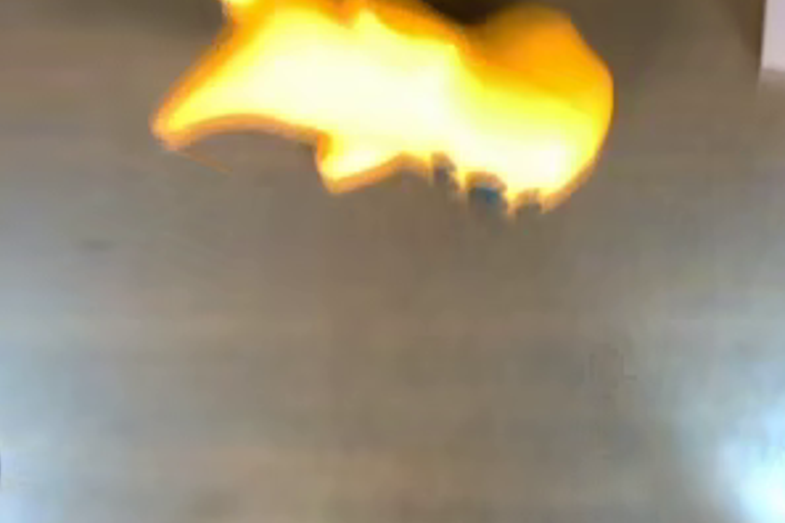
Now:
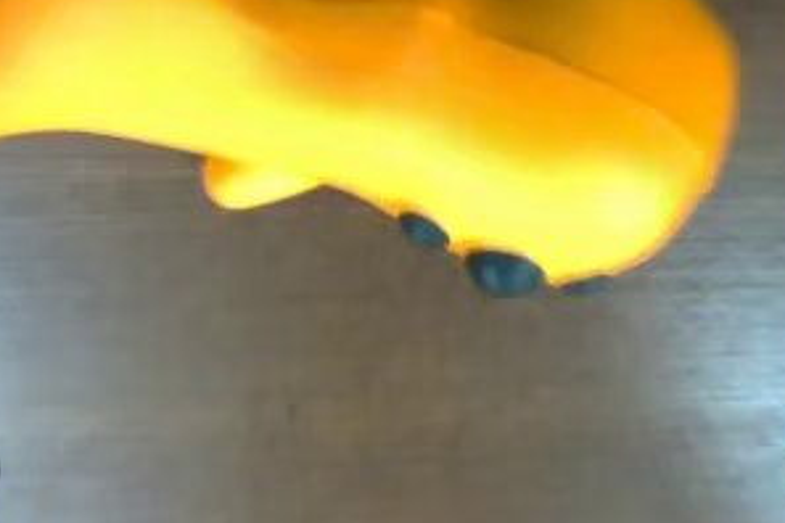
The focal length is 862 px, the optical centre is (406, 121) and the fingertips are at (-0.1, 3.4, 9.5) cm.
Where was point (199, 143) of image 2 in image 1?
[334, 118]
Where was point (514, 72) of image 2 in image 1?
[496, 79]
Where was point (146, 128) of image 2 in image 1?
[301, 115]
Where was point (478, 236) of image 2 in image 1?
[474, 170]
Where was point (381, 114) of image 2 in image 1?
[429, 99]
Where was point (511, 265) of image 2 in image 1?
[491, 196]
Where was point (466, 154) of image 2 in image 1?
[470, 121]
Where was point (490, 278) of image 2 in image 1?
[480, 193]
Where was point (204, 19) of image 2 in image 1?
[346, 52]
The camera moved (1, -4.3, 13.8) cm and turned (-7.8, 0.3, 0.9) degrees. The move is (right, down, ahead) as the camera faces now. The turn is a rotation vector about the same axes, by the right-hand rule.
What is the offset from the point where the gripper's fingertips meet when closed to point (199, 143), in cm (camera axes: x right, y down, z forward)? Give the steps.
Same point in image 1: (334, 118)
Lens distortion: small
Without the rotation = (334, 118) rotated by (7.8, -0.3, -0.9) degrees = (328, 1)
Shift in y = 1 - 143 = -142 px
Pixels from centre = 1 - 121 = -120 px
Depth = (focal length · move down - pixels from centre · move ahead) / shift = (862 · (-4.3) - (-120) · 13.8) / (-142) = (-3706.6 - (-1656)) / (-142) = -2050.6 / (-142) = 14.4 cm
Right of the camera = (x - centre x) · depth / focal length = (199 - 406) · 14.4 / 862 = -3.5 cm
Down from the camera = (y - centre y) · depth / focal length = (143 - 121) · 14.4 / 862 = 0.4 cm
From the fingertips = (right, down, depth) - fingertips = (-3.5, 0.4, 14.4) - (-0.1, 3.4, 9.5) = (-3.4, -3.0, 4.9) cm
Is that point where the fingertips would close? no
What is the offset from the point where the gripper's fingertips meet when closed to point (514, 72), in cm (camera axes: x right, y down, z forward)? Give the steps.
Same point in image 1: (496, 79)
Lens distortion: small
Without the rotation = (496, 79) rotated by (7.8, -0.3, -0.9) degrees = (491, -42)
Shift in y = -42 - 72 = -114 px
Pixels from centre = -42 - 121 = -163 px
Depth = (focal length · move down - pixels from centre · move ahead) / shift = (862 · (-4.3) - (-163) · 13.8) / (-114) = (-3706.6 - (-2249.4)) / (-114) = -1457.2 / (-114) = 12.8 cm
Right of the camera = (x - centre x) · depth / focal length = (514 - 406) · 12.8 / 862 = 1.6 cm
Down from the camera = (y - centre y) · depth / focal length = (72 - 121) · 12.8 / 862 = -0.7 cm
From the fingertips = (right, down, depth) - fingertips = (1.6, -0.7, 12.8) - (-0.1, 3.4, 9.5) = (1.7, -4.1, 3.3) cm
Is that point where the fingertips would close? no
